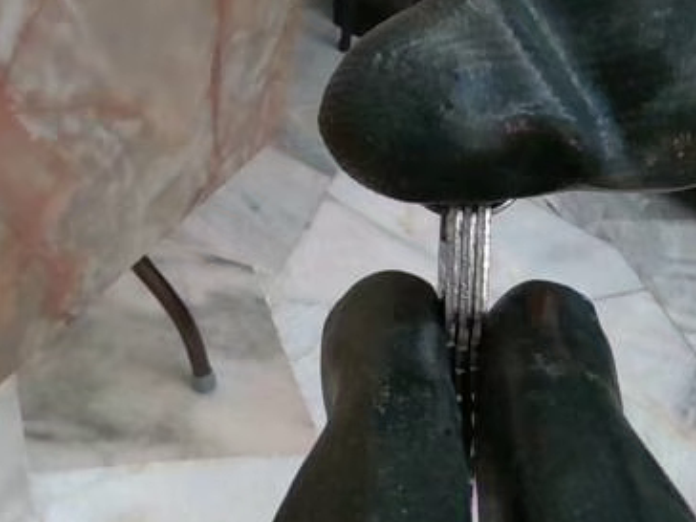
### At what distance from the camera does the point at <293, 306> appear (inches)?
39.9 inches, roughly.

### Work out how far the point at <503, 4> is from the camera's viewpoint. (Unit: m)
The point at <503, 4> sits about 0.081 metres away.

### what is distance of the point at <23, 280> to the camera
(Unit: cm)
The camera is 55.3 centimetres from the point at <23, 280>.

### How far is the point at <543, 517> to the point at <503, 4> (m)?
Straight line: 0.052 metres.

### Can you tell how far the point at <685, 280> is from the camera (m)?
I'd estimate 1.221 metres.

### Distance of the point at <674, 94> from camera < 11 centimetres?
yes

